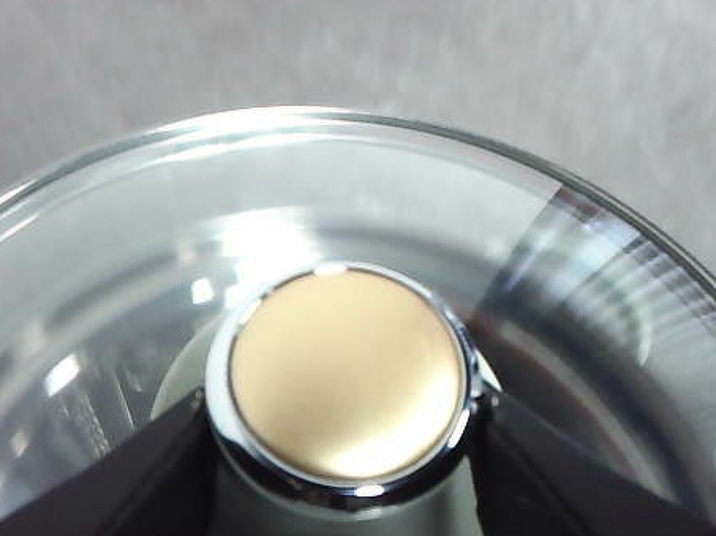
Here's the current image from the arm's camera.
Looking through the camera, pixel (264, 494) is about 10.2 cm away.
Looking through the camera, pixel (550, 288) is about 18.2 cm away.
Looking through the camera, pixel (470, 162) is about 19.5 cm away.
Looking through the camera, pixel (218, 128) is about 19.4 cm away.
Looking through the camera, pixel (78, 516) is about 8.4 cm away.
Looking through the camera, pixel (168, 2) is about 54.1 cm away.
